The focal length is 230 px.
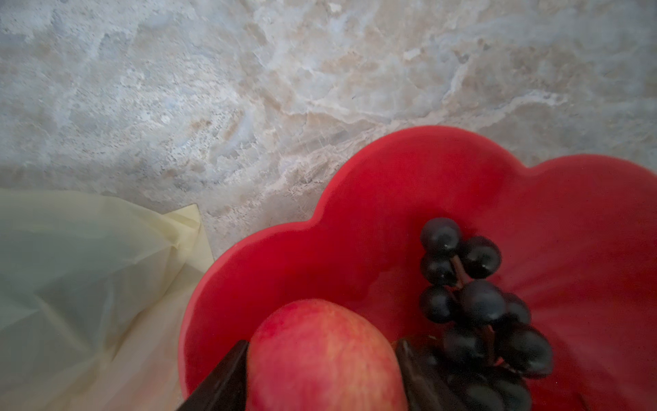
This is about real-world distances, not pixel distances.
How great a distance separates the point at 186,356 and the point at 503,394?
0.130m

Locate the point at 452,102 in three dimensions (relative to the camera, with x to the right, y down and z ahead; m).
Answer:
(0.081, -0.064, 0.141)

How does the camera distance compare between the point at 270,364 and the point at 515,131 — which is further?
the point at 515,131

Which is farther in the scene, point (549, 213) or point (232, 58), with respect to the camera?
point (232, 58)

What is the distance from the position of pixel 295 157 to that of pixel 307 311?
0.297 feet

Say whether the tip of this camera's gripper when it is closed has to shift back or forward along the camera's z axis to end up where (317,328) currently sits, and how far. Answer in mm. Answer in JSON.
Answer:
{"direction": "back", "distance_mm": 21}

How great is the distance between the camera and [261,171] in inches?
5.63

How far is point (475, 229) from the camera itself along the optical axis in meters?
0.119

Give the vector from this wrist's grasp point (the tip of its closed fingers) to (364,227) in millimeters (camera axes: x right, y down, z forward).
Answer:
(22, -45, 21)

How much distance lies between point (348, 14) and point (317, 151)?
8.1cm

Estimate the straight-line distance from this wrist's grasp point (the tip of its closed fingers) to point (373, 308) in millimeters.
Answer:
53

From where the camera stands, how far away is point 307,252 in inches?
4.21

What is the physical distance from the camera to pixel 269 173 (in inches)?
5.63

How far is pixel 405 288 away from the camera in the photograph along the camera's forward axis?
138 millimetres

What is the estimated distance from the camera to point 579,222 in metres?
0.101

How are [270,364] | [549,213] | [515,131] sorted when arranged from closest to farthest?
[270,364], [549,213], [515,131]

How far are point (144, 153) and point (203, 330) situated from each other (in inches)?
4.41

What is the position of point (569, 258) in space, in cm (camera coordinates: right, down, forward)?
(11.9, 1.9, 11.0)

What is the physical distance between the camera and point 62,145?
144 millimetres

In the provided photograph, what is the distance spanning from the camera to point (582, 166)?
0.296 feet

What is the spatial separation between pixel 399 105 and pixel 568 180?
0.086 meters

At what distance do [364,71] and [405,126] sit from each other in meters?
0.041

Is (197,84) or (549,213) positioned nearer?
(549,213)

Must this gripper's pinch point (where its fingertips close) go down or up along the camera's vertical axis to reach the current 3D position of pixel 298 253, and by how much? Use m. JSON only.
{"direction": "up", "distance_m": 0.035}

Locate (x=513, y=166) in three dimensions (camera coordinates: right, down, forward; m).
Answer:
(0.077, -0.018, 0.092)

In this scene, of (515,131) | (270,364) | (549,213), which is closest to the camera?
(270,364)

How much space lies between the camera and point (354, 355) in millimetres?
69
